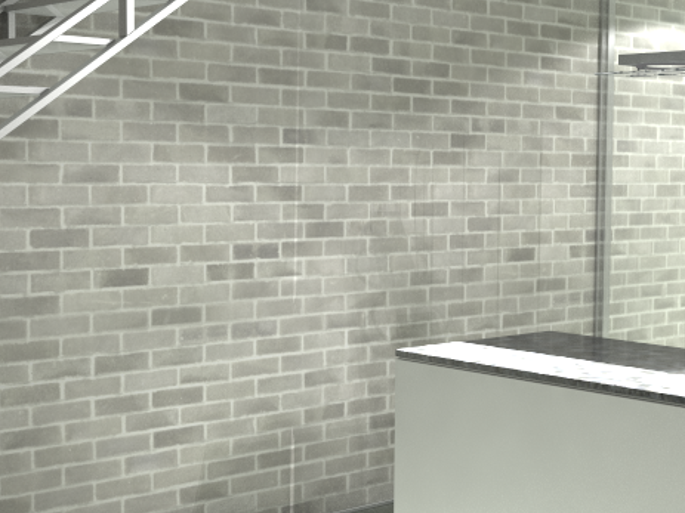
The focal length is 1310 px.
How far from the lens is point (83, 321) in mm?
5429

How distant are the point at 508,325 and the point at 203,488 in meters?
2.03

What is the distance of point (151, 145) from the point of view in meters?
5.58

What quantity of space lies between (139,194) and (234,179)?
479 mm

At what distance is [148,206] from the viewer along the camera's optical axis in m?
5.59

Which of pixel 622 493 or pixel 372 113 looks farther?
pixel 372 113

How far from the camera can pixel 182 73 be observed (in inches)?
223

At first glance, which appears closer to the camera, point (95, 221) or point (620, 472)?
point (620, 472)

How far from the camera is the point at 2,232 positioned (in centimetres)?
519

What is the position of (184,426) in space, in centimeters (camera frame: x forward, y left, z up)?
(577, 68, -74)

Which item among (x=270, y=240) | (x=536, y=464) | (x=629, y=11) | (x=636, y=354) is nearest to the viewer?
(x=536, y=464)

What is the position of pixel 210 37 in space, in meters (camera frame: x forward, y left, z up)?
(5.73, 0.57, 0.95)

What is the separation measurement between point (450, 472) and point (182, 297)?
1532mm

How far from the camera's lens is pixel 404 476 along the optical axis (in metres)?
5.03

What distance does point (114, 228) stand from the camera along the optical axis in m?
5.49

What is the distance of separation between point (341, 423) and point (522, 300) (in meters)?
1.38

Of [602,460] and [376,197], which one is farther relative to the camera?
[376,197]

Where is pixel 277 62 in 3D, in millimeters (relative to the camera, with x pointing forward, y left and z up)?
(5968, 291, 876)

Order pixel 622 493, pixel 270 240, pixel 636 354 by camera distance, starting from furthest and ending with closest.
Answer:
pixel 270 240
pixel 636 354
pixel 622 493

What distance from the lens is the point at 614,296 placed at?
7.40 m

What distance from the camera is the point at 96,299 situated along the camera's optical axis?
5.46 m

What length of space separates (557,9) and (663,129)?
884 millimetres

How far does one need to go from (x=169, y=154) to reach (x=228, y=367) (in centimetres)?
99
